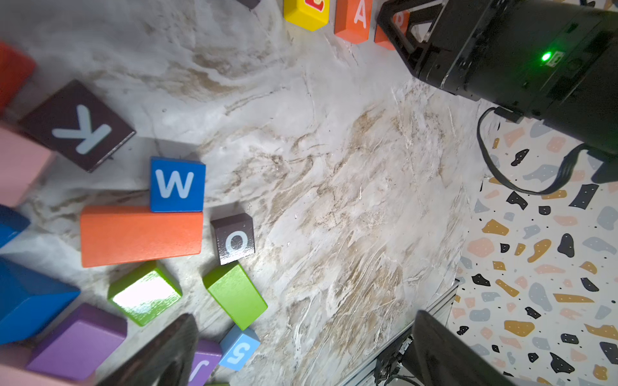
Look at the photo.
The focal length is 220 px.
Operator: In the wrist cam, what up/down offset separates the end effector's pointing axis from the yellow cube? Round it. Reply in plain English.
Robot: Offset is 0.13 m up.
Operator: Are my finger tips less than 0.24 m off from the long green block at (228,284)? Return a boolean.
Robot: true
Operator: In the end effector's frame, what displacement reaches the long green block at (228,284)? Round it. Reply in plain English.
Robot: It's 0.06 m left, 0.05 m down and 0.06 m forward.
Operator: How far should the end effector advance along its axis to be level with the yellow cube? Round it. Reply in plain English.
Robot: Around 0.13 m to go.
